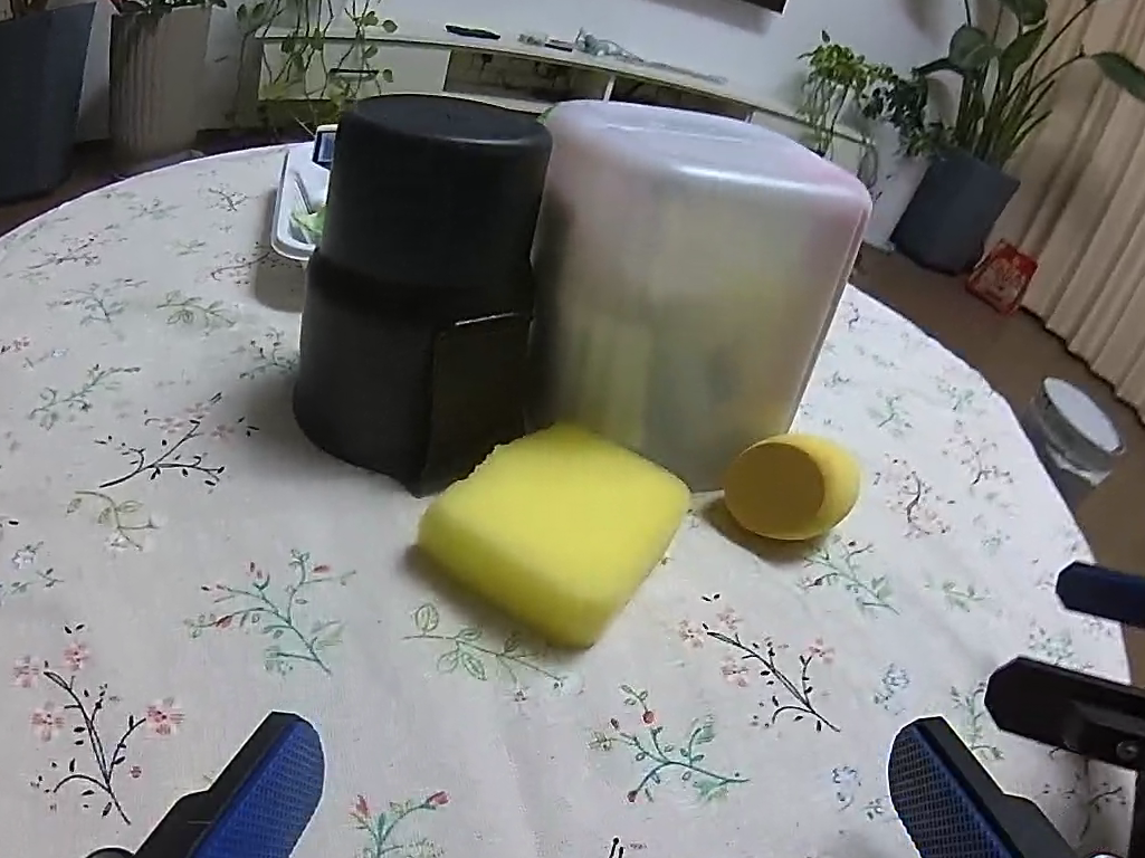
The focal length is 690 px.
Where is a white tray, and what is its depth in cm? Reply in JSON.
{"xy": [290, 197], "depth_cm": 30.3}
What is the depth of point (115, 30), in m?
1.033
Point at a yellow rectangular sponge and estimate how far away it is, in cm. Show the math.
Pixel: (553, 545)
Edge pixels: (473, 471), (645, 581)
Apparent size = √((645 - 473)² + (581 - 471)²) = 204 px
Physical size ≈ 5.8 cm
Depth = focal length · physical size / apparent size = 690 · 5.8 / 204 = 19.6 cm
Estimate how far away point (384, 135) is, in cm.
16.0
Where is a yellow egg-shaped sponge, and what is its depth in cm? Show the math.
Pixel: (793, 486)
Edge pixels: (792, 434), (792, 543)
Apparent size = 543 - 434 = 109 px
Physical size ≈ 3.8 cm
Depth = focal length · physical size / apparent size = 690 · 3.8 / 109 = 24.1 cm
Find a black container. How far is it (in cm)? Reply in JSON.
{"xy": [425, 288], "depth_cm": 18.8}
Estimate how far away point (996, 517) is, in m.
0.312
